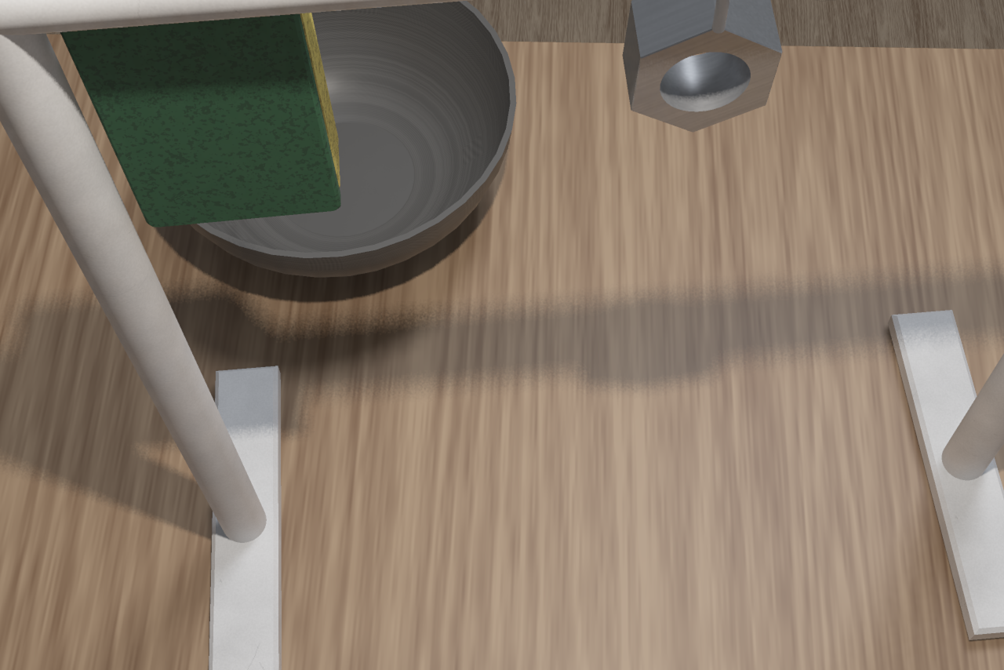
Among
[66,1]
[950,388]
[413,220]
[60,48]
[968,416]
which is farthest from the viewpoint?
[60,48]

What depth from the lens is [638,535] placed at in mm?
622

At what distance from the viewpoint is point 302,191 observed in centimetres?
40.0

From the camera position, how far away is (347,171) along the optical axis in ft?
2.37

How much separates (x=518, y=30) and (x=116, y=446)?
1195 mm

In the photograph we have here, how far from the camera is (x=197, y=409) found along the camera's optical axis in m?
0.50

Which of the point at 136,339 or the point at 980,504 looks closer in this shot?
the point at 136,339

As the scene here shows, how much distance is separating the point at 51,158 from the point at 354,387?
0.31 meters

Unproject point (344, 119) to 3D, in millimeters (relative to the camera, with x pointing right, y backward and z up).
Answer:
(-85, -738, 117)

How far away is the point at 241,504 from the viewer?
57.9 centimetres

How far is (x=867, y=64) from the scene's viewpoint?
0.75m

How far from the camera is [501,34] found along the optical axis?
1738 millimetres

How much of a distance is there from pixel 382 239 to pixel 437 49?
10.8 cm

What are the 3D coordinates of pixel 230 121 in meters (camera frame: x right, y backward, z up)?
(-0.074, -0.369, 0.058)

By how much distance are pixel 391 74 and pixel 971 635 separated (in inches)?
15.95

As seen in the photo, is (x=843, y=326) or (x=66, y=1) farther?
(x=843, y=326)

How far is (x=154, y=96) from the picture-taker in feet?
1.17
